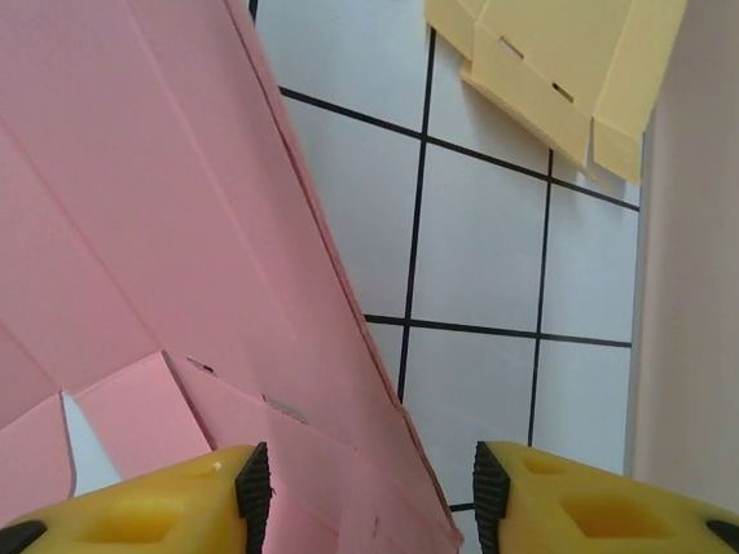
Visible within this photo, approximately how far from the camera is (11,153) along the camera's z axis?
0.583ft

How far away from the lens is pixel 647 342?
0.38 m

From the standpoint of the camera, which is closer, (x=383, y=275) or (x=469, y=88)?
(x=383, y=275)

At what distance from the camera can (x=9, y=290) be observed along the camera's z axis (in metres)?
0.18

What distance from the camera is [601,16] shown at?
346mm

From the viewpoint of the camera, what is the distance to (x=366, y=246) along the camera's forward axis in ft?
0.84

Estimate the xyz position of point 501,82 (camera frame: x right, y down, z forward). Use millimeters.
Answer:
(75, -111, 295)

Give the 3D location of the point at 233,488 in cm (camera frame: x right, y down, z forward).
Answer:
(-2.0, 3.1, 7.3)

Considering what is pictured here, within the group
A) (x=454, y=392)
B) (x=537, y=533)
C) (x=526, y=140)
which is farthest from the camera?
(x=526, y=140)

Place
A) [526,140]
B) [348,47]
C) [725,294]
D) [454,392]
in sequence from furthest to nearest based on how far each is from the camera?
[725,294], [526,140], [454,392], [348,47]

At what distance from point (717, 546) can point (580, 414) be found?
303mm

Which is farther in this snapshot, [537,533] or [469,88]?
[469,88]

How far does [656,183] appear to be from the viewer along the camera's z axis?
400 mm

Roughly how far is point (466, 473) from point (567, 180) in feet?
0.64

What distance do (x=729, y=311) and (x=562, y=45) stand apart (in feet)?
0.70

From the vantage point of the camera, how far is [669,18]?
36.2 cm

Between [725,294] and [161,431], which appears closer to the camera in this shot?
[161,431]

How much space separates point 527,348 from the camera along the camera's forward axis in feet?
1.03

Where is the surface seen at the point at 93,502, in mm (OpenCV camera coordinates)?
(-37, 31, 68)

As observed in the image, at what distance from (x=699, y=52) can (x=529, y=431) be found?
319mm

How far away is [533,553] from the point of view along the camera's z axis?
0.214ft

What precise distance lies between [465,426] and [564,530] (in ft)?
0.77
